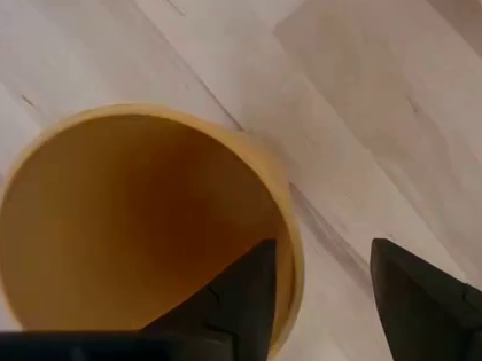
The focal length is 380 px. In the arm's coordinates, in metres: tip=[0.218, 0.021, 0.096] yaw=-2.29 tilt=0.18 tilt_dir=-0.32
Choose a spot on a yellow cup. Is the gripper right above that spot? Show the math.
Yellow cup: at (145, 196)
Going straight down, the gripper lands at: (325, 181)
Offset right in the image ≈ -0.083 m
Offset up in the image ≈ 0.003 m
Image right, in the arm's axes = (cos(yaw), sin(yaw)) = (cos(-2.29), sin(-2.29)) = (-0.659, -0.752)
Image up, in the arm's axes = (-sin(yaw), cos(yaw)) = (0.752, -0.659)
Move = offset right * image right + offset up * image up = -0.083 * (-0.659, -0.752) + 0.003 * (0.752, -0.659) = (0.057, 0.060) m
Target = tip + move = (0.218, 0.021) + (0.057, 0.060) = (0.275, 0.081) m
Distance to move = sqrt(0.057^2 + 0.060^2) = 0.083 m
Lined up (within 0.02 m)? 0.083 >= 0.02, so no
